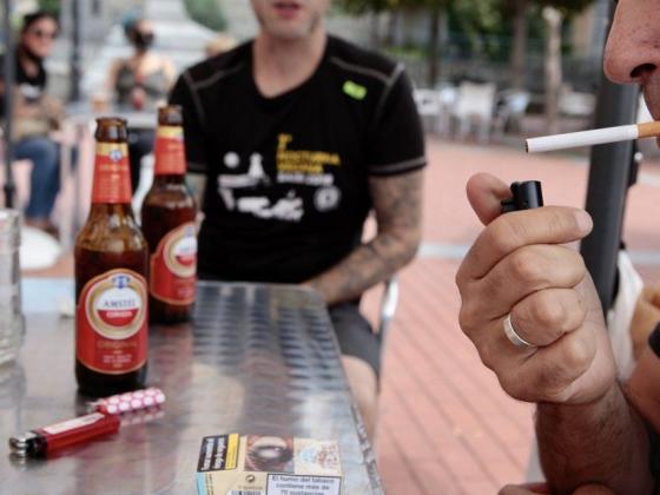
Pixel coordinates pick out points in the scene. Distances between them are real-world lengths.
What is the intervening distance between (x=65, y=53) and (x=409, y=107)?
17.6 m

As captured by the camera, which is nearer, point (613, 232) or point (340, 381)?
point (340, 381)

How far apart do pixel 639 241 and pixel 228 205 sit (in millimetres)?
5854

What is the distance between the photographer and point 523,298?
107 cm

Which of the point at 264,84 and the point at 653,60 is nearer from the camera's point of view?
the point at 653,60

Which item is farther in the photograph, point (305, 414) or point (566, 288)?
point (305, 414)

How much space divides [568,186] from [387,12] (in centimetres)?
1399

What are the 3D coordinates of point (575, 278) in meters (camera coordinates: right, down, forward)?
(0.30, 0.04, 1.06)

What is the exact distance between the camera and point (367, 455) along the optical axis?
126 cm

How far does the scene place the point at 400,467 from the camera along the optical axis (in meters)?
3.26

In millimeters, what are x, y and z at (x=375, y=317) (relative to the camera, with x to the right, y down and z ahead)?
(264, 408, 5032)

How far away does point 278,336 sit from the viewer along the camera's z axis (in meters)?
1.84

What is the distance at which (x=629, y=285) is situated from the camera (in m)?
2.23

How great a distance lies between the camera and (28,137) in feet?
20.6

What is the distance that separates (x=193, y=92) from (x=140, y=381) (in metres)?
1.47

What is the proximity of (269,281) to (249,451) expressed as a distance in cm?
150

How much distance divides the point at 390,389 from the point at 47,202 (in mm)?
3510

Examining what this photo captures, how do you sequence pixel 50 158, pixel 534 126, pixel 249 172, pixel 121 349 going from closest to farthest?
pixel 121 349, pixel 249 172, pixel 50 158, pixel 534 126

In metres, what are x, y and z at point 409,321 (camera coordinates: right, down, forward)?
(0.47, 0.44, 5.11)

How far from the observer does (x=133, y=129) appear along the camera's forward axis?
19.9 ft

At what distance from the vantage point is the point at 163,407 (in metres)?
1.41

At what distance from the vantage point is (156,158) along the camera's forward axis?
182cm

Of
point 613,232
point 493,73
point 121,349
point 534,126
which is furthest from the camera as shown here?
point 493,73
